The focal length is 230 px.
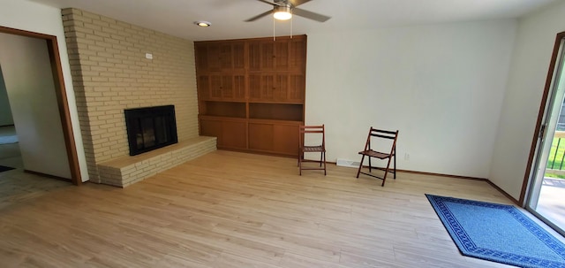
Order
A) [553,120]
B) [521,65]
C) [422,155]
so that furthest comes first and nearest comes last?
[422,155], [521,65], [553,120]

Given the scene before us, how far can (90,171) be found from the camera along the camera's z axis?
130 inches

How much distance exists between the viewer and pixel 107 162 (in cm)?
332

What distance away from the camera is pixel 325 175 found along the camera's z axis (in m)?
3.72

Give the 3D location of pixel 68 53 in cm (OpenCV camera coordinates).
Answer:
(-274, -103, 301)

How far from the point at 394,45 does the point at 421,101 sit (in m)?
0.96

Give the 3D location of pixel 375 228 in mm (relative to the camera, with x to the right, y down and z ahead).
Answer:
(920, 934, 2322)

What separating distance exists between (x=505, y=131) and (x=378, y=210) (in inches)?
86.6

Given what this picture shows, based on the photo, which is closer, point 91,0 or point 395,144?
point 91,0

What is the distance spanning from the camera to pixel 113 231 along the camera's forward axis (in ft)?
7.32

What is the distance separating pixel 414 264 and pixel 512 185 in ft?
7.21

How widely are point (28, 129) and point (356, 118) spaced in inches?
199

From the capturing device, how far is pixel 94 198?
2865 millimetres

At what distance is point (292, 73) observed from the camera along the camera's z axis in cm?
439

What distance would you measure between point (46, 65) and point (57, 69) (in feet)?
1.09

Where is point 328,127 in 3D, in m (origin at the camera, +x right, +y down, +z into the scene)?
(0.84, -0.11, 4.25)

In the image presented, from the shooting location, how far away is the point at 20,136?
3.56 m

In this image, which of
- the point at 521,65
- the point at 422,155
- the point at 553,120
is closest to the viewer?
the point at 553,120

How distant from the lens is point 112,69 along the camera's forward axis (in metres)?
3.36

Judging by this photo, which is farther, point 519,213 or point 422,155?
point 422,155

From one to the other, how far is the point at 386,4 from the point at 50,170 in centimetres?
504

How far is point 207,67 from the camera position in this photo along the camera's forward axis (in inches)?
197

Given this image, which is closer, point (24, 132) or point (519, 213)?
point (519, 213)
